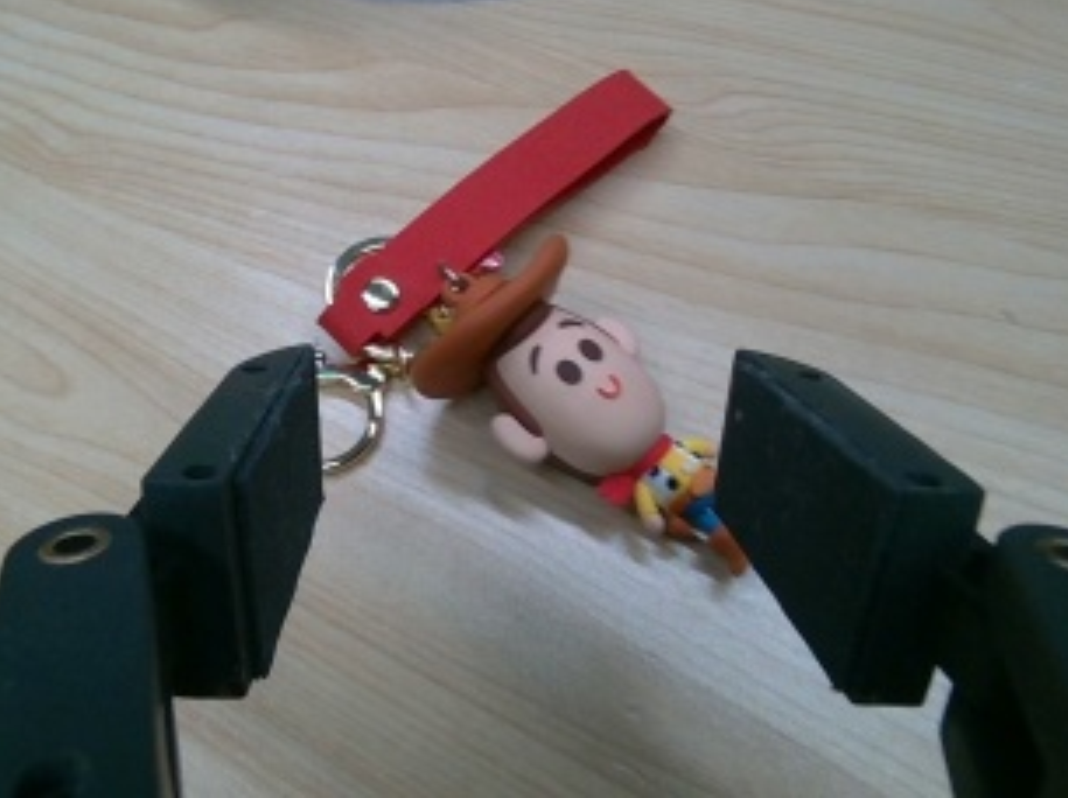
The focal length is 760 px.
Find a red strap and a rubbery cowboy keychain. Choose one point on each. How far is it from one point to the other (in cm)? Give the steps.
Red strap: at (604, 124), depth ≈ 18.3 cm
Rubbery cowboy keychain: at (558, 365), depth ≈ 13.7 cm
Difference across the image ≈ 6.1 cm
Depth difference = 18.3 − 13.7 = 4.6 cm
Straight-line distance = √(difference across the image² + depth difference²) = √(6.1² + 4.6²) = 7.6 cm
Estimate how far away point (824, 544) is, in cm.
7.7
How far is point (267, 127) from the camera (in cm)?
21.2
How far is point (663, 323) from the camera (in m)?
0.17
